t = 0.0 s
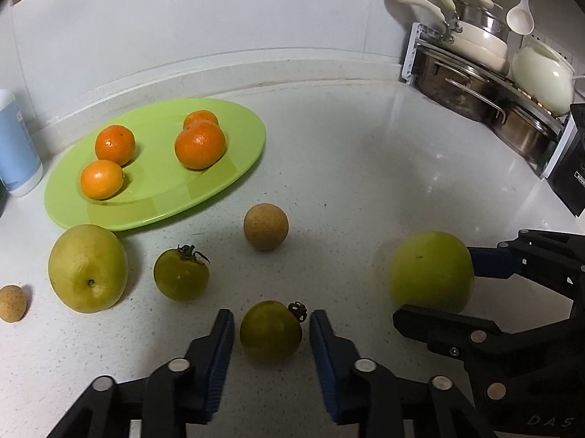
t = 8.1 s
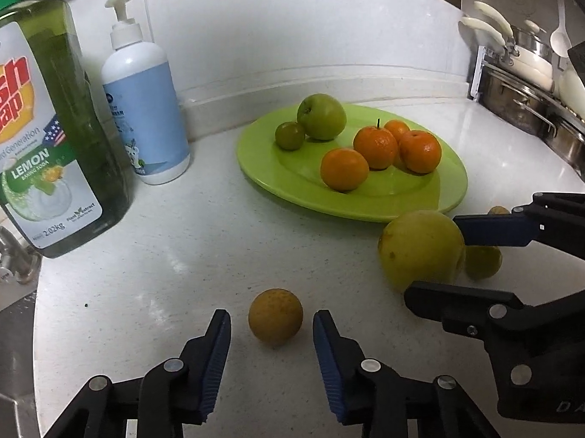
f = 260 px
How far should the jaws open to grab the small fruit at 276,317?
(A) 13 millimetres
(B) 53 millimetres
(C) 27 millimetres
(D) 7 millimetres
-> (C) 27 millimetres
